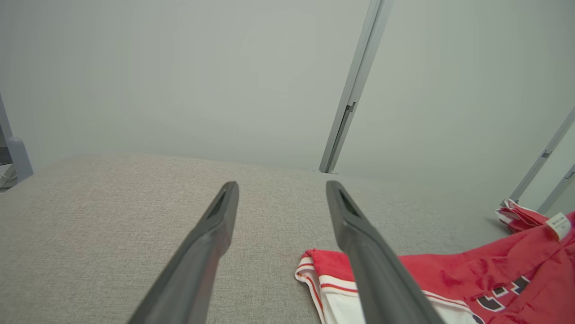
* **point (391, 32) depth from viewpoint (cm):** 64.8
* **point (333, 261) depth from viewpoint (cm):** 23.7
* **point (189, 136) depth from viewpoint (cm):** 67.4
* **point (259, 270) depth from viewpoint (cm):** 23.1
* **point (516, 249) depth from viewpoint (cm):** 26.6
* **point (317, 226) depth from viewpoint (cm):** 31.1
* **point (272, 91) z distance from camera (cm):** 65.9
